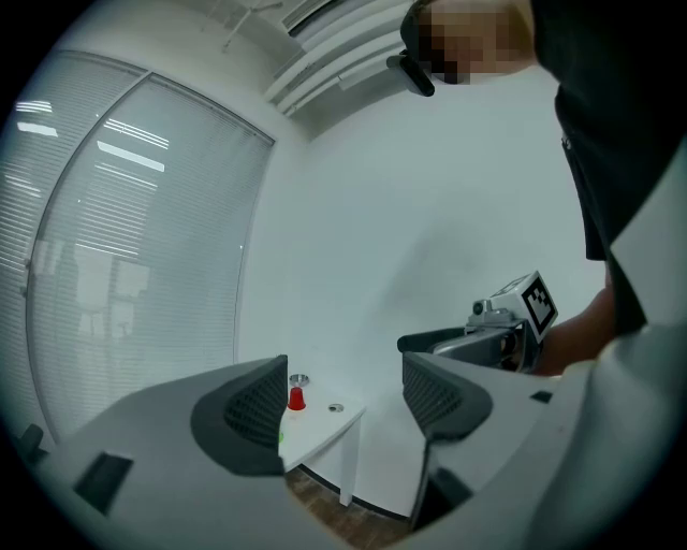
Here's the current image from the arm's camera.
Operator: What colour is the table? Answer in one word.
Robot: White
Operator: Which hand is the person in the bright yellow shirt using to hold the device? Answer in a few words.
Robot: The shirt is black, not yellow.
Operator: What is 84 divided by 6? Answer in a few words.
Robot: It is 14.
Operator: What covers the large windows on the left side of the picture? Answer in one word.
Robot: Blinds
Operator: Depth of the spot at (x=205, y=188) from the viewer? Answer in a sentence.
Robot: Judging by eye, the spot at (x=205, y=188) is 65.2 centimeters from the camera.
